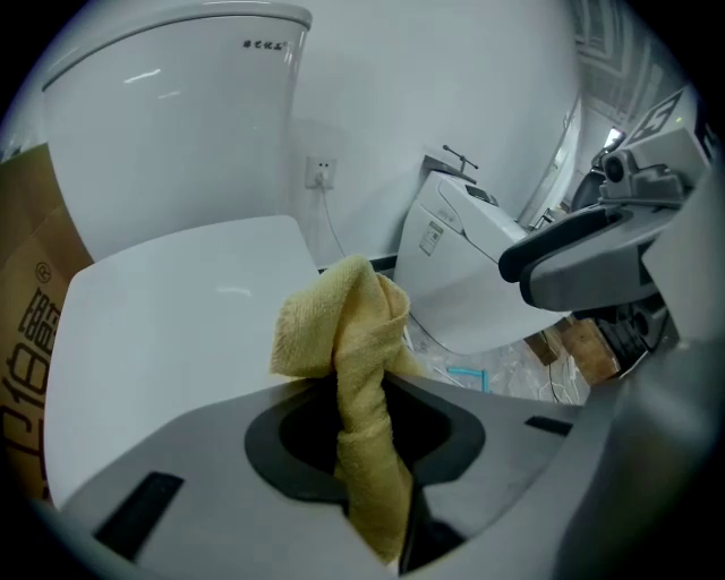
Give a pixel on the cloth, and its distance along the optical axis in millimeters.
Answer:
[350,339], 86 millimeters

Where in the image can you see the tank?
(171, 102)

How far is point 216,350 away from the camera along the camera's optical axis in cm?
10.4

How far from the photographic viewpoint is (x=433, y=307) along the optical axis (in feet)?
2.092

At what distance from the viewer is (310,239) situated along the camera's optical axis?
22.30 inches

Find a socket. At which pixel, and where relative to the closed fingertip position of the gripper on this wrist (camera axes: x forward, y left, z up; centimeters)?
[321, 171], offset (30.0, 12.0, 37.9)

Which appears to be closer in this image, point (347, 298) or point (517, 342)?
point (347, 298)

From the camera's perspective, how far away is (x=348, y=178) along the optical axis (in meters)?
0.472

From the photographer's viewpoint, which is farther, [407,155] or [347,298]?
[407,155]

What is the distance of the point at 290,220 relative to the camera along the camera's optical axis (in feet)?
0.693

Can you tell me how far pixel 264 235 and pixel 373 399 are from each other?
0.201 m

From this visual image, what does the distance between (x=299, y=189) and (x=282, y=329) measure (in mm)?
486

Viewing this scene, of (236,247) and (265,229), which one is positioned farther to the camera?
(265,229)

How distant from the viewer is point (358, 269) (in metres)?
0.091

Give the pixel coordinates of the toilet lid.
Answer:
[171,329]

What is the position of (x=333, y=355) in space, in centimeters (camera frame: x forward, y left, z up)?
(8.5, 1.5, -3.4)

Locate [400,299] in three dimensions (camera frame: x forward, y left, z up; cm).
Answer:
(10.6, -2.4, -0.6)

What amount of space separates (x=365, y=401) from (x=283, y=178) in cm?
50.7

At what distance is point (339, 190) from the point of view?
0.489 metres

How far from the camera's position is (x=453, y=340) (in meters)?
0.630

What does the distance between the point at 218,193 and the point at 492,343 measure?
0.953 m
